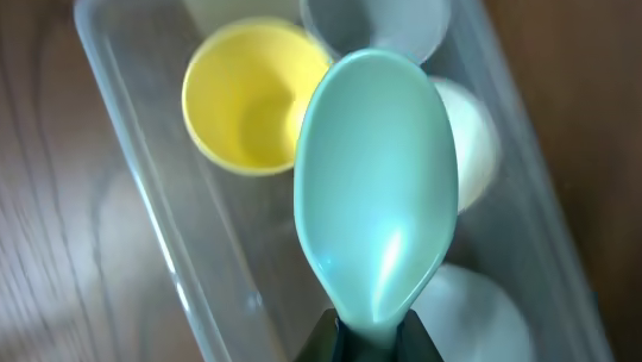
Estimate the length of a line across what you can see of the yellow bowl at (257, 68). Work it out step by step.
Real span ≈ 7.6 cm
Edge pixels: (222, 166), (275, 19)
Apparent span = sqrt((275 - 222)^2 + (166 - 19)^2) = 156 px
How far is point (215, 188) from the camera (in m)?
0.269
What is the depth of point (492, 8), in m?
0.304
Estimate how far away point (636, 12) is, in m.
0.323
